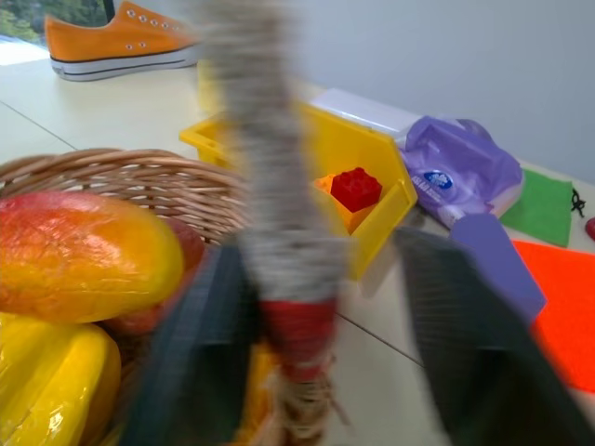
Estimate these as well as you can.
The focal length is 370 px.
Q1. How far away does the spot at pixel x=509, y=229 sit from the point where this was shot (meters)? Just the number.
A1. 0.381

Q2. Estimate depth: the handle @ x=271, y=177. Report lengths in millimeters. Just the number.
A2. 66

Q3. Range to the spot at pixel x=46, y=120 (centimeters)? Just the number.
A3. 48.2

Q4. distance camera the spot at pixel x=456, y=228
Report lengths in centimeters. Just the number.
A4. 29.5

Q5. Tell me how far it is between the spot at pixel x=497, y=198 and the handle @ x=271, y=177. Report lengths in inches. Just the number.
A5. 13.7

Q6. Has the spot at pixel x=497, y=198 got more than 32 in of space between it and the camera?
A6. No.

